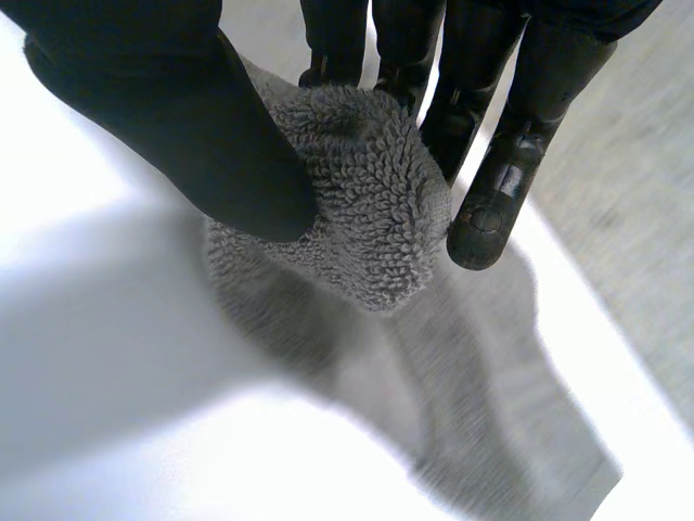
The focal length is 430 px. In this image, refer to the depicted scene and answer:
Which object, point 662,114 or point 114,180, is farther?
point 662,114

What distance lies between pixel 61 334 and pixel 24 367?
0.027m

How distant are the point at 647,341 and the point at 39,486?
691 mm

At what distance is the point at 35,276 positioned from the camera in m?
0.287

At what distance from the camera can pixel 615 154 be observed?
0.585 m

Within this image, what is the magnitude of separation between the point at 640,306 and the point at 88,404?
658 mm

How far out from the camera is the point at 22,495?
24.3 centimetres

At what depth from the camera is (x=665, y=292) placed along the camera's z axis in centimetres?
56.9

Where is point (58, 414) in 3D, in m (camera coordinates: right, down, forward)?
(-0.179, 0.099, 0.266)

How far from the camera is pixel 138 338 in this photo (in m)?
0.307

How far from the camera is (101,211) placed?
328mm

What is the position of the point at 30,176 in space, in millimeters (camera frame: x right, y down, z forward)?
(-229, -59, 310)

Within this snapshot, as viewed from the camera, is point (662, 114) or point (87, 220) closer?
point (87, 220)

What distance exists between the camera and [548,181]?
2.105ft

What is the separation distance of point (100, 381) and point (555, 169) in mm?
629

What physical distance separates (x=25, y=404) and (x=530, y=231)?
0.569m

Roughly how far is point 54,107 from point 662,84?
0.683 m

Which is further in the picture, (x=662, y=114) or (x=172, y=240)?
(x=662, y=114)

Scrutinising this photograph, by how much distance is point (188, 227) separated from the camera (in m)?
0.359

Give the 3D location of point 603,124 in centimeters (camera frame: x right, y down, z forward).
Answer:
(36.2, -18.5, 59.0)

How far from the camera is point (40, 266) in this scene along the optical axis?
0.292m
